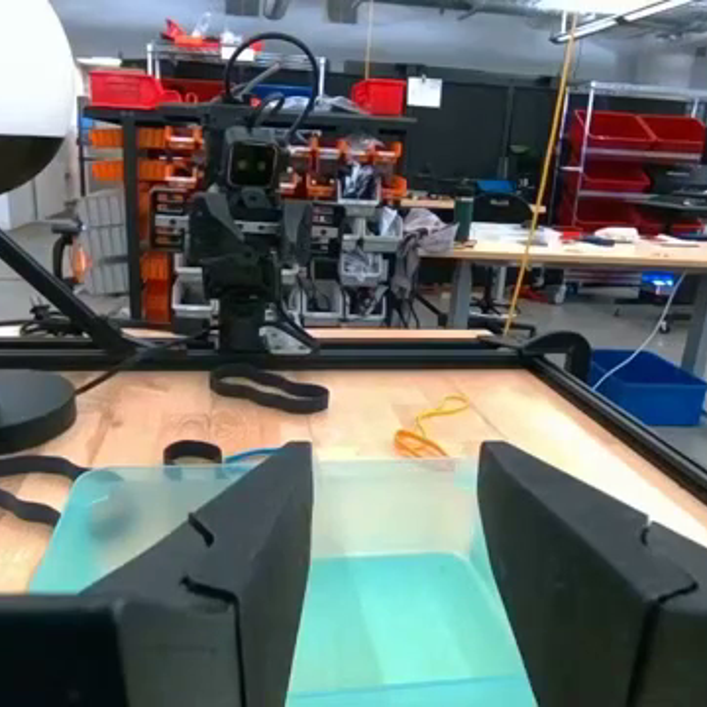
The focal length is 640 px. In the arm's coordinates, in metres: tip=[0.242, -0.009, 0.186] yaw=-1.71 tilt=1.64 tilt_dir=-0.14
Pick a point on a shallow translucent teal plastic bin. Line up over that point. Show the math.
Shallow translucent teal plastic bin: pixel (403, 635)
Going straight down, the gripper lands: below the image
Gap right in the image ≈ 0.037 m
Gap up in the image ≈ 0.195 m
Image right, in the arm's axes = (cos(yaw), sin(yaw)) = (cos(-1.71), sin(-1.71)) = (-0.139, -0.990)
Image up, in the arm's axes = (-sin(yaw), cos(yaw)) = (0.990, -0.139)
Move = gap right × image right + gap up × image up = 0.037 × (-0.139, -0.990) + 0.195 × (0.990, -0.139) = (0.188, -0.064) m
Target = tip + move = (0.242, -0.009) + (0.188, -0.064) = (0.430, -0.073) m
Distance to move = √(0.188² + (-0.064)²) = 0.199 m
Already lined up (within 0.02 m)? 0.199 ≥ 0.02, so no
